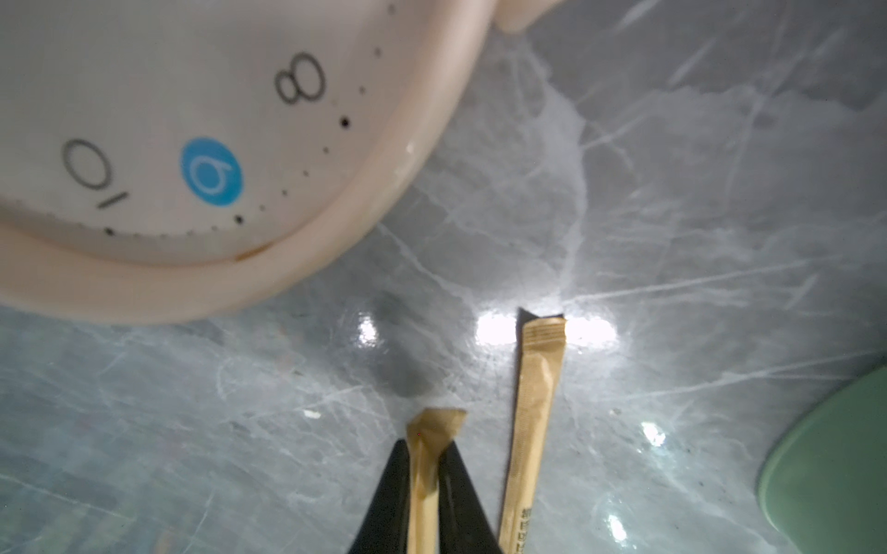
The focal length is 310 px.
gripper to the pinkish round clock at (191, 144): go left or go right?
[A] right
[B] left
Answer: B
